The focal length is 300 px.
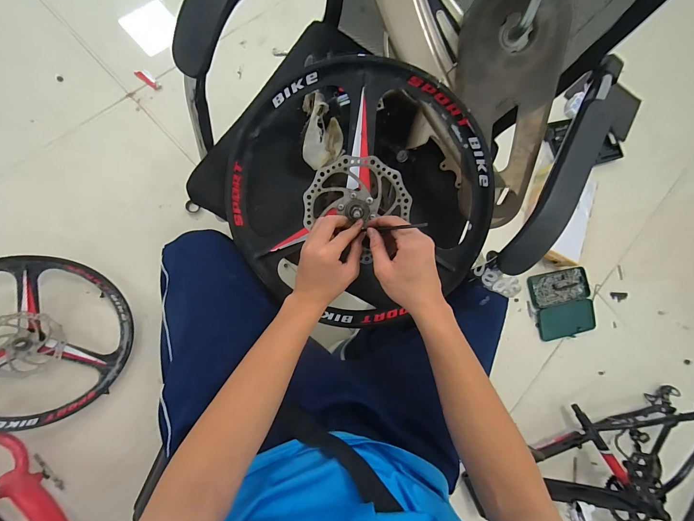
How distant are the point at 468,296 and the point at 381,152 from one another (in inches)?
11.91

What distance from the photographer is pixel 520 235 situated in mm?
412

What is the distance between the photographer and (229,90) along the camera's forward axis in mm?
993

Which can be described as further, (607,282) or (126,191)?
(607,282)

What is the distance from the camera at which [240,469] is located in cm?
30.6

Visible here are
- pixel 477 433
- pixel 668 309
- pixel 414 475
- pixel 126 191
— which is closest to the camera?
pixel 477 433

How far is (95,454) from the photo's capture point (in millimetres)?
809

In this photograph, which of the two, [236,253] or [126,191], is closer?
[236,253]

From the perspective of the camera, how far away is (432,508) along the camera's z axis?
1.290 feet

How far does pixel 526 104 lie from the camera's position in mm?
452

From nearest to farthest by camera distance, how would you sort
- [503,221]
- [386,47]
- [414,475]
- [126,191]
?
[414,475] → [386,47] → [503,221] → [126,191]

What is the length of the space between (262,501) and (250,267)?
0.316m

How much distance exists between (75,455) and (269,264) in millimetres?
811

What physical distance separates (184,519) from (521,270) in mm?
456

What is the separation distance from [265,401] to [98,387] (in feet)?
2.448

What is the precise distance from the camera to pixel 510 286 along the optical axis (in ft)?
1.495

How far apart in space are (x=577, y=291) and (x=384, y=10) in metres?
1.201

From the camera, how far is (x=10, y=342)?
70.1 centimetres

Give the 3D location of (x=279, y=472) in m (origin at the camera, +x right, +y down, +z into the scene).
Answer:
(-0.082, 0.257, 0.370)

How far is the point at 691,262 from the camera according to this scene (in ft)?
4.184

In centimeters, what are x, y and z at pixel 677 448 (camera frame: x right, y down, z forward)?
(111.9, 63.6, 104.1)

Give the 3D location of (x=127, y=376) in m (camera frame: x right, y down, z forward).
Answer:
(-0.624, 0.330, 0.860)

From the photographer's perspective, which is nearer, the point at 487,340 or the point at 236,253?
the point at 236,253
